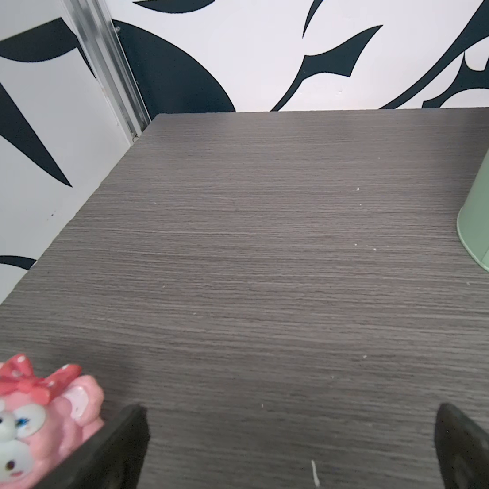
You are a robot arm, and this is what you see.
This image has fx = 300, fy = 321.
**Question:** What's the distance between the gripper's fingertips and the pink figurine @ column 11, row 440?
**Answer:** 120 mm

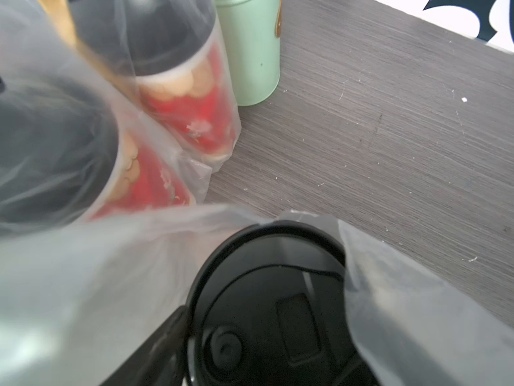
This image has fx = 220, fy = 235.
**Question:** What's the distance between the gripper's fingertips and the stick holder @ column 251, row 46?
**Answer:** 233 mm

